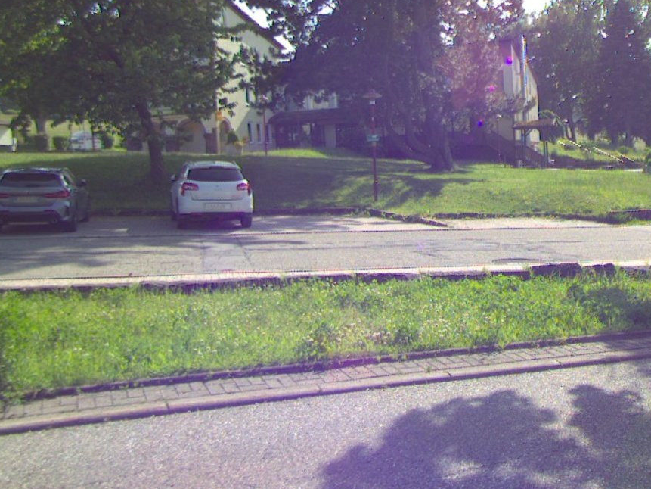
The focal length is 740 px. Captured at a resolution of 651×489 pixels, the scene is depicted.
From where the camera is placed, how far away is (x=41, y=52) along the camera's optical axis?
2390 cm

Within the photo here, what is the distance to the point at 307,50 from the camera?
1144 inches

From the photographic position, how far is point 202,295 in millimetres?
7987

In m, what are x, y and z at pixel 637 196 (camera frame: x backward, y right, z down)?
(-20.83, 9.18, -1.32)

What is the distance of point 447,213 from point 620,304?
14.4 metres

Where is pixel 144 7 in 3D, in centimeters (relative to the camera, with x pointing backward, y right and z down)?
(-2374, -548, -705)

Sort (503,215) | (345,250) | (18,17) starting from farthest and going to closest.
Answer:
(18,17) > (503,215) > (345,250)

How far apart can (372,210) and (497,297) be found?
1532cm

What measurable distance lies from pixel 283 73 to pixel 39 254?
61.6 ft

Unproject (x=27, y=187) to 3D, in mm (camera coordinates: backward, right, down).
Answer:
(-17529, -6391, -1250)

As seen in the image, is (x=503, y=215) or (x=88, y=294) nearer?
(x=88, y=294)

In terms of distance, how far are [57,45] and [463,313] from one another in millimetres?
19262

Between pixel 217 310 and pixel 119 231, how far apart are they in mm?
10785

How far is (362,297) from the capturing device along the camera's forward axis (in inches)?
305

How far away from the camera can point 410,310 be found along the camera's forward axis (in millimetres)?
6854

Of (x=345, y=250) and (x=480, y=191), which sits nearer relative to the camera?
(x=345, y=250)

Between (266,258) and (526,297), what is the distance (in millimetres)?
6107

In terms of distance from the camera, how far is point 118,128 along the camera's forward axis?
21.0 m

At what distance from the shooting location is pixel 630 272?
9296 millimetres

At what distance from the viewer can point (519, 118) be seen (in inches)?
2279

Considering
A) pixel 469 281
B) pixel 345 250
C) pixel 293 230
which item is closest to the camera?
pixel 469 281

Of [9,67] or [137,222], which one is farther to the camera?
[9,67]

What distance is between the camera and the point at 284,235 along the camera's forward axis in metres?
16.5
